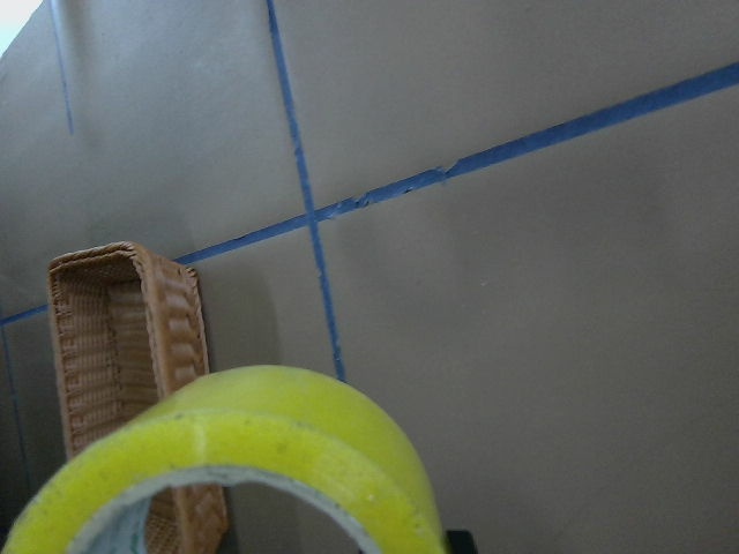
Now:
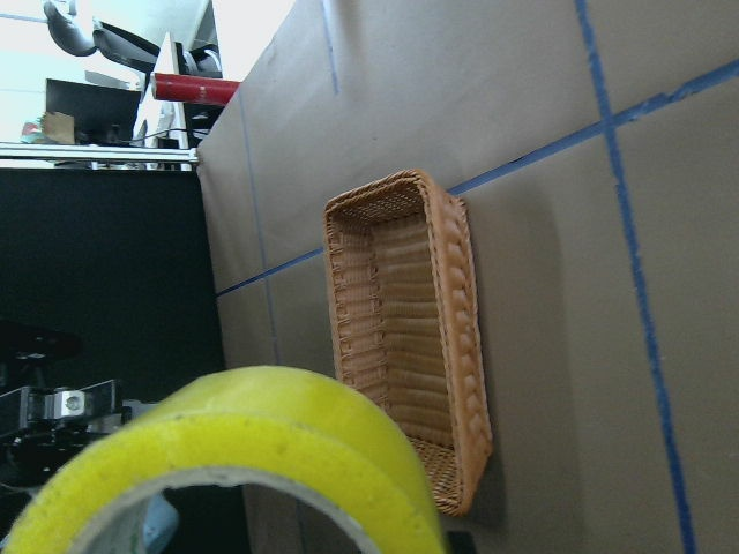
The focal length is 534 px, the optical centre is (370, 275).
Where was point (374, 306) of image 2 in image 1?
[112, 373]
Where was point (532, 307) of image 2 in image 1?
hidden
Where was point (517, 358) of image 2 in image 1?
hidden
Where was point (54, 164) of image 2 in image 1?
out of view
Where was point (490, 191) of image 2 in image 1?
[218, 264]
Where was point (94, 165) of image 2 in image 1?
out of view
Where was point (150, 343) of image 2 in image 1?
out of view
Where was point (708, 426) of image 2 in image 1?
hidden
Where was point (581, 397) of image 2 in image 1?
hidden
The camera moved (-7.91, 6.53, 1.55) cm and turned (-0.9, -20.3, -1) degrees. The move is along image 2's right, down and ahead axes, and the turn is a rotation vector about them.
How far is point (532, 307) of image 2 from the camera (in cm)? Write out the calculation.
Same point in image 1: hidden, so can't triangulate
Estimated depth ≈ 51.9 cm
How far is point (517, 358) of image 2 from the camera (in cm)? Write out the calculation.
Same point in image 1: hidden, so can't triangulate
Estimated depth ≈ 53.9 cm
